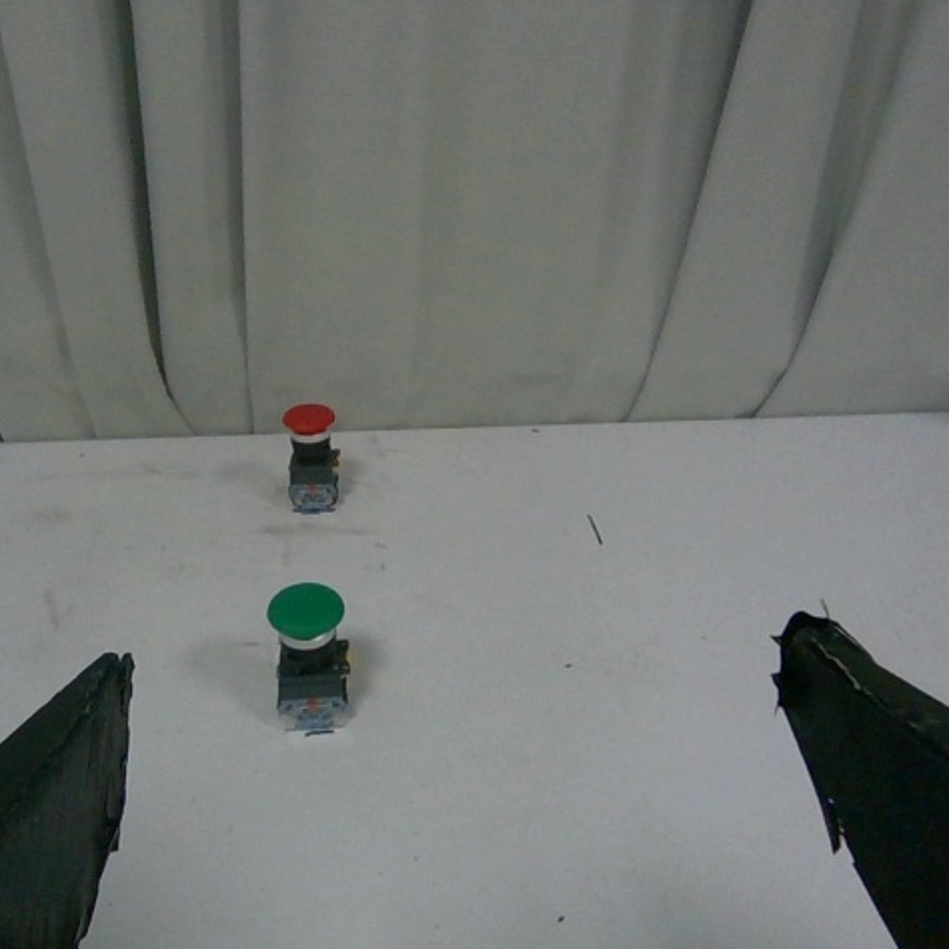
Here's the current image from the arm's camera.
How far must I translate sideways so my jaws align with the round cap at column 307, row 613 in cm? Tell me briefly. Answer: Close to 3.5 cm left.
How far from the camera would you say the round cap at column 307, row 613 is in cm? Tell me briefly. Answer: The depth is 39.2 cm.
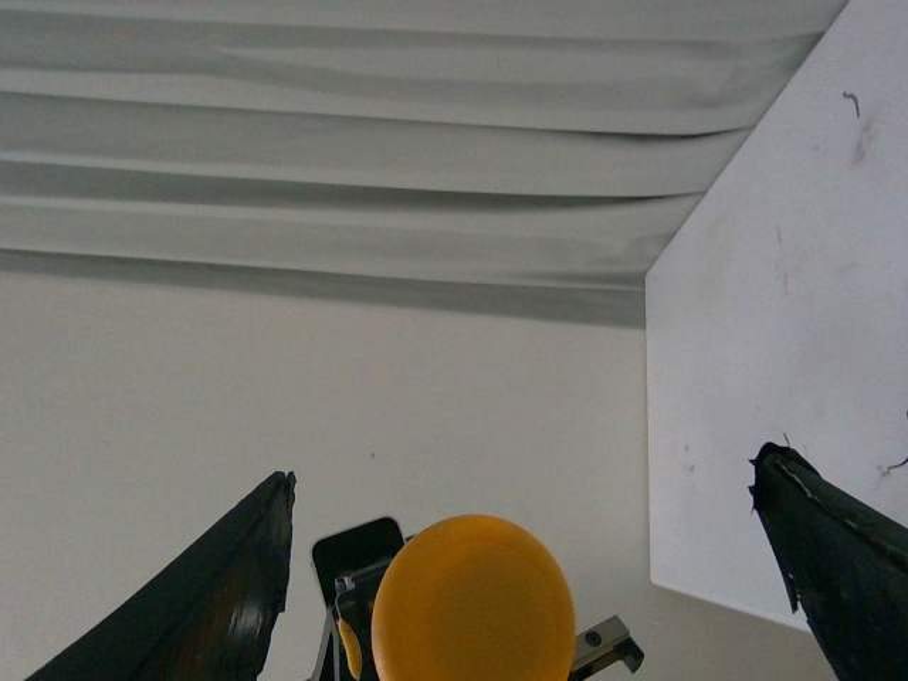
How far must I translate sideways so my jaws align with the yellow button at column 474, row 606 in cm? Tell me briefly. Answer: Close to 0.5 cm left.
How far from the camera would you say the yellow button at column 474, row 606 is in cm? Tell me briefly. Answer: The depth is 9.2 cm.
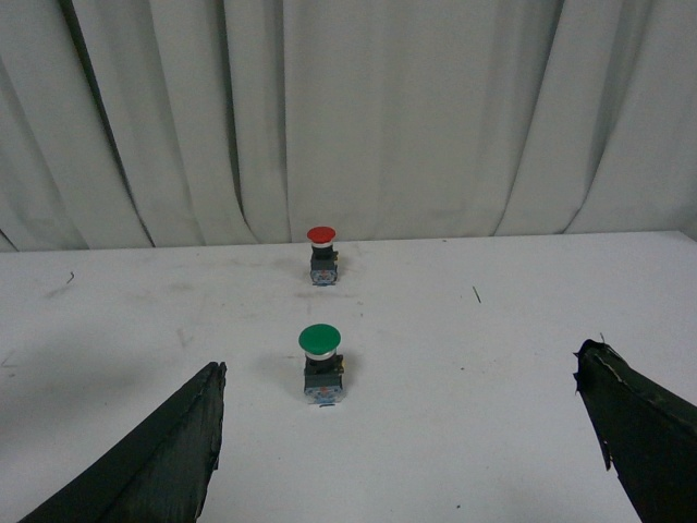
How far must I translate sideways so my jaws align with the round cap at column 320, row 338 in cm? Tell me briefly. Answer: Close to 3.5 cm left.
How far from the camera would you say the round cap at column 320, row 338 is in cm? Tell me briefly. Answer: The depth is 39.5 cm.
